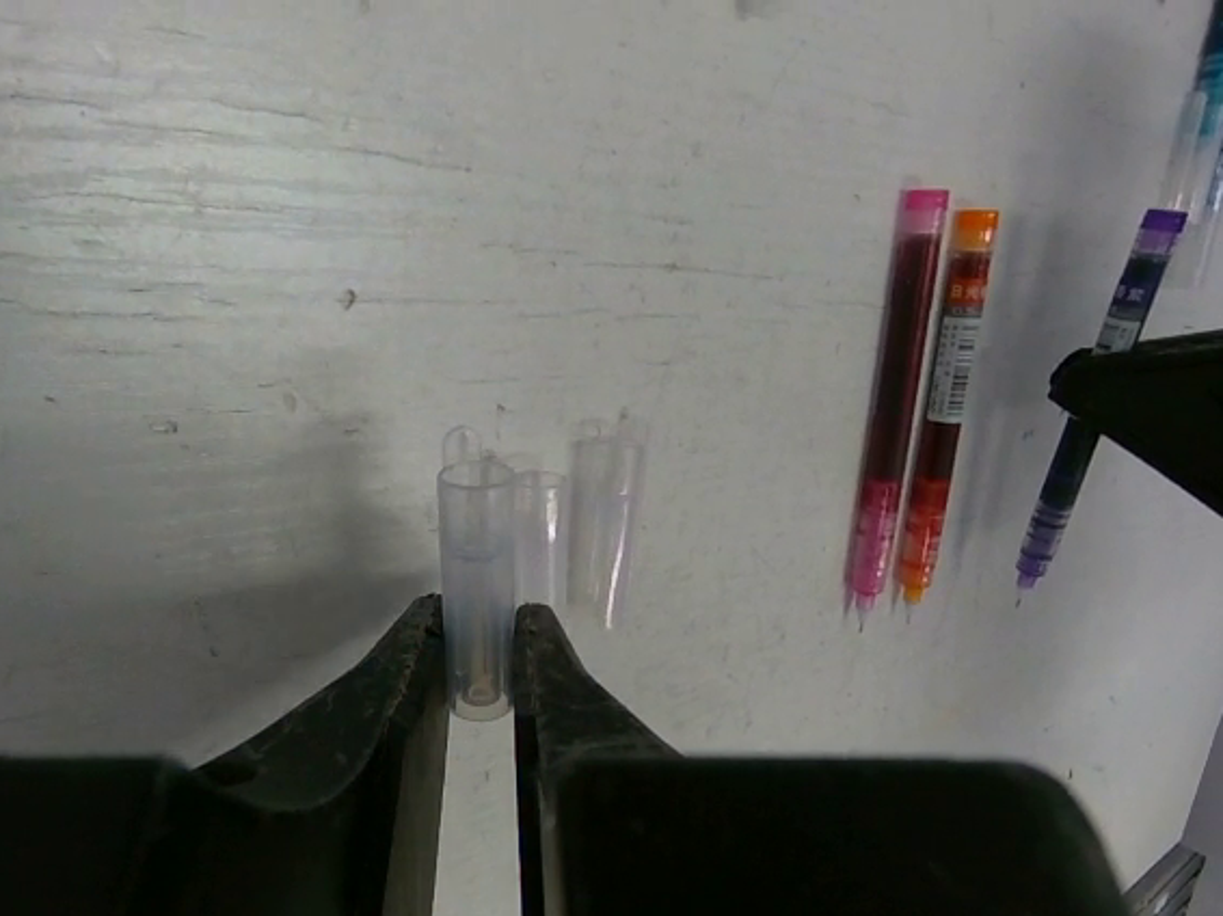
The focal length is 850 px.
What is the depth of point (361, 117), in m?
0.13
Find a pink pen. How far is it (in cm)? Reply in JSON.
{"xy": [923, 206], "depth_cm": 21.2}
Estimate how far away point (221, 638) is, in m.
0.14
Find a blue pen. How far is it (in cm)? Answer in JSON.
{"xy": [1163, 225], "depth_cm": 22.4}
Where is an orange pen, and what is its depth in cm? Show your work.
Pixel: (975, 225)
Edges: (913, 606), (978, 210)
Size in pixels = √((978 − 913)² + (606 − 210)²) = 401 px
True size ≈ 11.7 cm
Depth = focal length × true size / size in pixels = 850 × 11.7 / 401 = 24.8 cm
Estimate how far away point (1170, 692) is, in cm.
50.3
